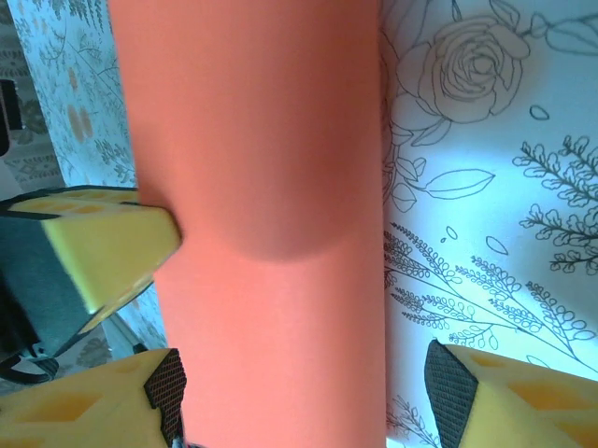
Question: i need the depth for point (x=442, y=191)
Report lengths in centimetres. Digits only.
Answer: 11.0

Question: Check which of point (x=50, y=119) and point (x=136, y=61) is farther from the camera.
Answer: point (x=50, y=119)

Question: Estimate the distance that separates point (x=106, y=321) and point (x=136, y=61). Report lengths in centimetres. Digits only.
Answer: 61.0

